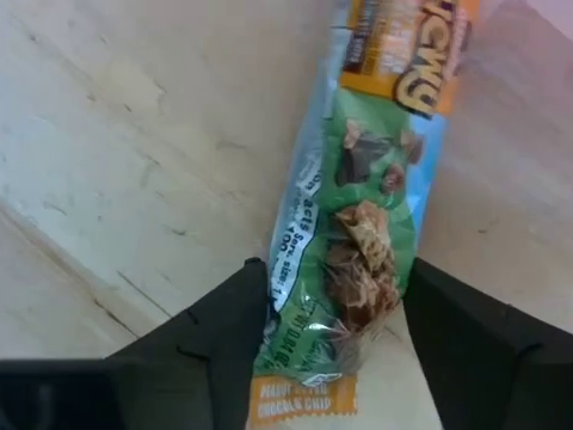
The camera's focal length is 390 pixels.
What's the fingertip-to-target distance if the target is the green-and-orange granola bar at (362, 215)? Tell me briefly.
Right now, the green-and-orange granola bar at (362, 215) is 2.9 centimeters from the gripper tips.

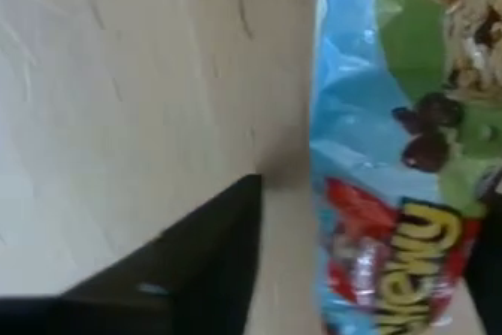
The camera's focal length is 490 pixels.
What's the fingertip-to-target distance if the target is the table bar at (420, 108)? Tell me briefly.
Right now, the table bar at (420, 108) is 3.9 centimeters from the gripper tips.

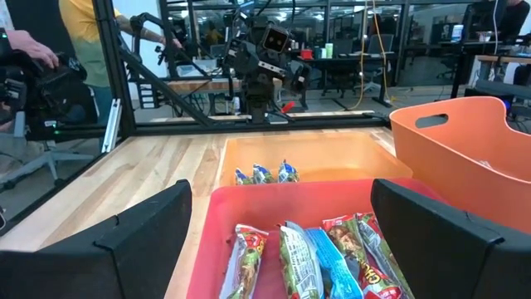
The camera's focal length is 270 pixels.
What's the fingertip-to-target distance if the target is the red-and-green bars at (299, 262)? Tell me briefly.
Right now, the red-and-green bars at (299, 262) is 17.5 centimeters from the gripper tips.

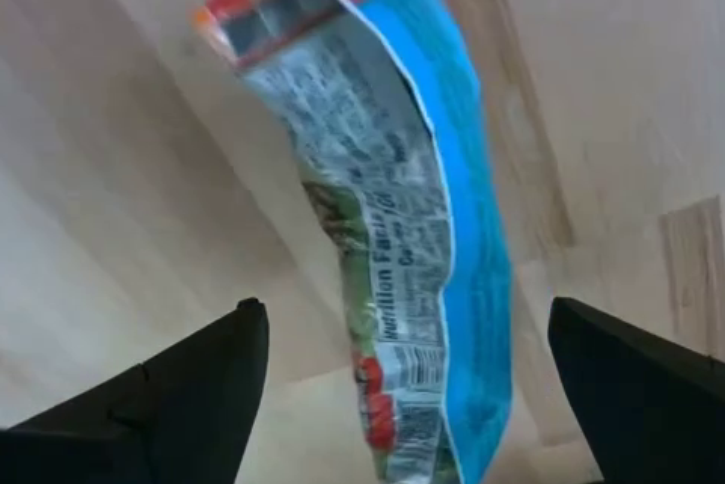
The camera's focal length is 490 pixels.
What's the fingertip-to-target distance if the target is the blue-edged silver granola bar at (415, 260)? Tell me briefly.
Right now, the blue-edged silver granola bar at (415, 260) is 2.6 centimeters from the gripper tips.

